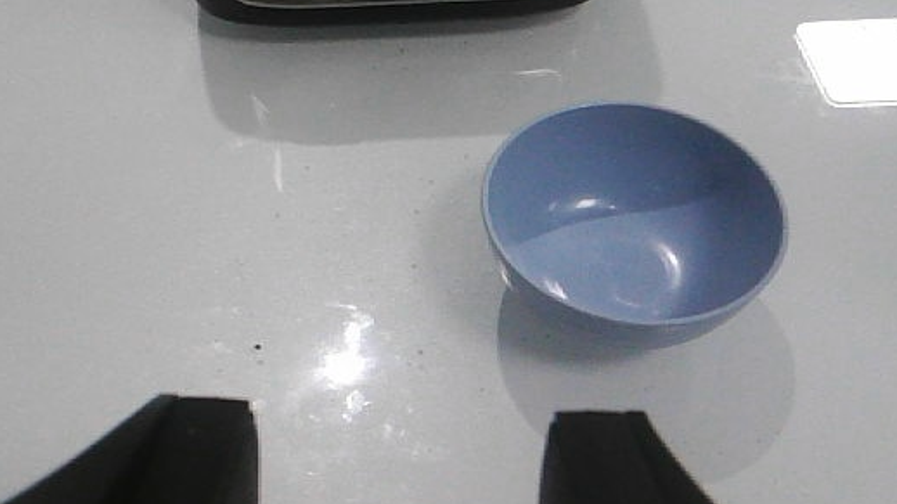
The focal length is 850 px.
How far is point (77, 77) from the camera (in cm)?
53.2
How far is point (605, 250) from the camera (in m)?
0.43
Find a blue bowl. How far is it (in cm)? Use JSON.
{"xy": [638, 227], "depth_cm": 44.1}
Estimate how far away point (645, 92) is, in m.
0.51
